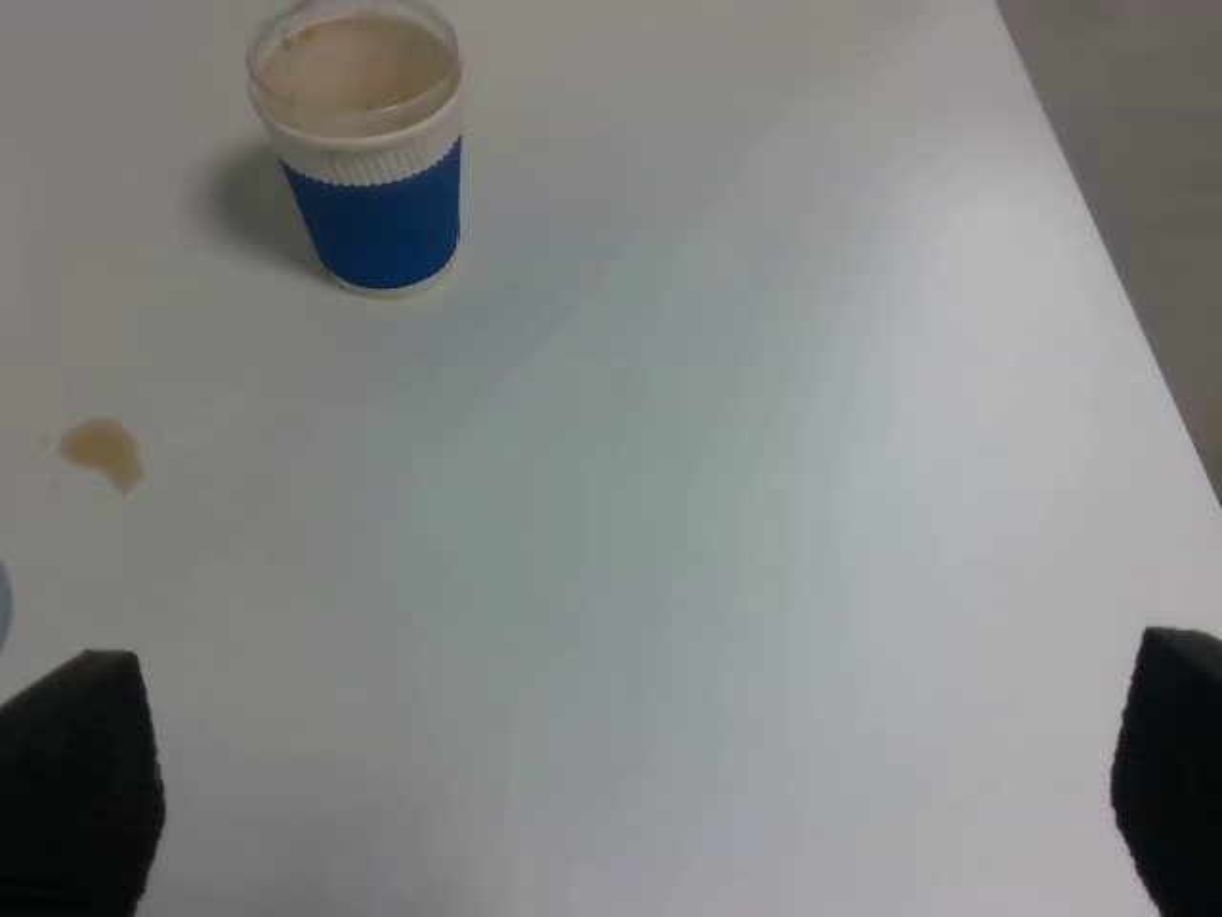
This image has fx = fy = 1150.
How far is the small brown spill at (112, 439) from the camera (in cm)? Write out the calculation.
Actual span ≈ 1.9 cm
Edges: (95, 468), (122, 424)
Span in pixels = √((122 − 95)² + (468 − 424)²) = 52 px
Depth = focal length × actual span ÷ span in pixels = 1150 × 1.9 ÷ 52 = 42.0 cm
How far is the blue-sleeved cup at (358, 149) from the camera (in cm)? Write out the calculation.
Actual span ≈ 6.6 cm
Edges: (275, 149), (461, 149)
Span in pixels = 461 − 275 = 186 px
Depth = focal length × actual span ÷ span in pixels = 1150 × 6.6 ÷ 186 = 40.8 cm
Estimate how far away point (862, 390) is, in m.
0.437
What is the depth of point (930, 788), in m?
0.341
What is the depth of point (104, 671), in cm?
11.0
